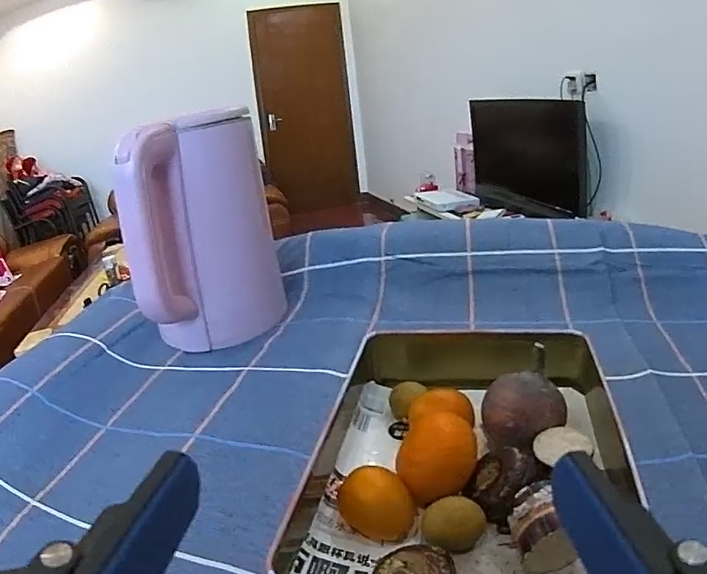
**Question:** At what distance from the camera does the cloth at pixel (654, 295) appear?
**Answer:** 38.8 cm.

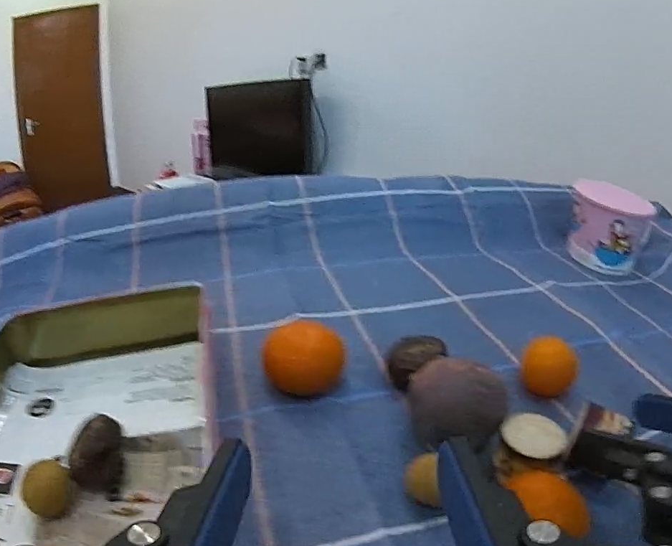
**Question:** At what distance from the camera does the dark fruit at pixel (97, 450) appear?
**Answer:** 15.8 cm.

